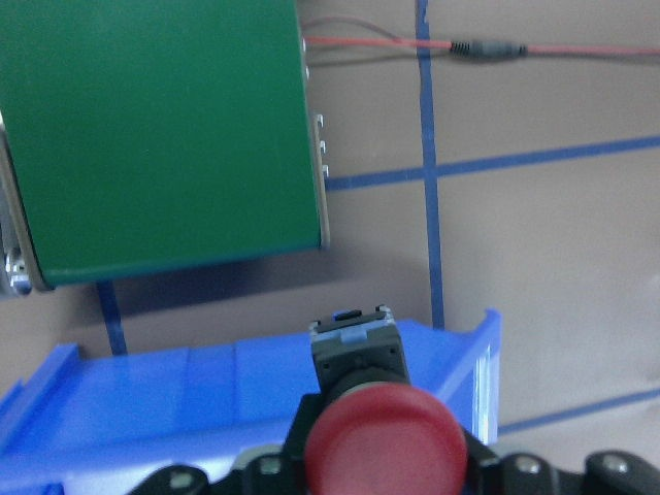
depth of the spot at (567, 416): 16.8 inches
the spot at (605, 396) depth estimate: 17.0 inches
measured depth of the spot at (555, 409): 16.6 inches
